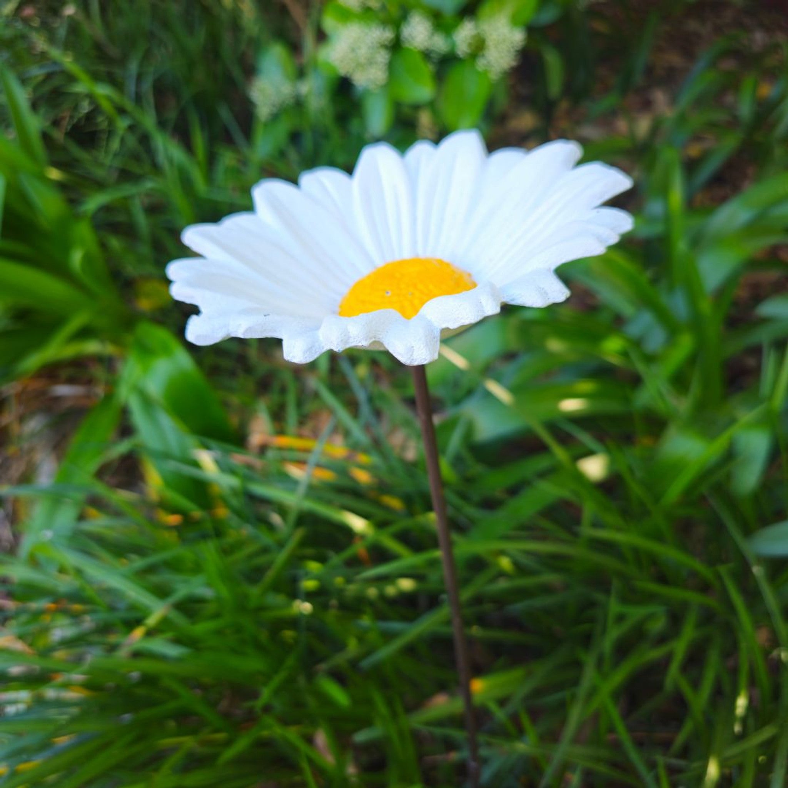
- For this photo, is the daisy flower ornament @ (397,247) or the green leaf @ (175,383) closer to the camera?
- Comparing how far the daisy flower ornament @ (397,247) and the green leaf @ (175,383) are from the camera, the nearer is the daisy flower ornament.
- How far does the textured yellow center @ (404,287) lie from the point of view of this shot?
- The textured yellow center @ (404,287) lies at roughly 27.1cm from the camera.
- Distance from the daisy flower ornament @ (397,247) to the textured yellow center @ (404,287)?
- The daisy flower ornament @ (397,247) lies at a distance from the textured yellow center @ (404,287) of about 4.3cm.
- What's nearer the camera in this picture, the point at (504,239) or the point at (136,261)?
- Checking the point at (504,239) against the point at (136,261), the one with less depth is the point at (504,239).
- For the point at (478,350) and the white petal @ (261,261), whose distance to the camera is larger?
- As for the point at (478,350) and the white petal @ (261,261), the farther away is the point at (478,350).
- Give me the range from the camera to the metal stem rod @ (448,563).
- From the viewpoint of this photo, the metal stem rod @ (448,563) is 30.6cm away.
- What depth does the camera see the point at (474,229) at?
- The scene depth at the point at (474,229) is 30.2cm.
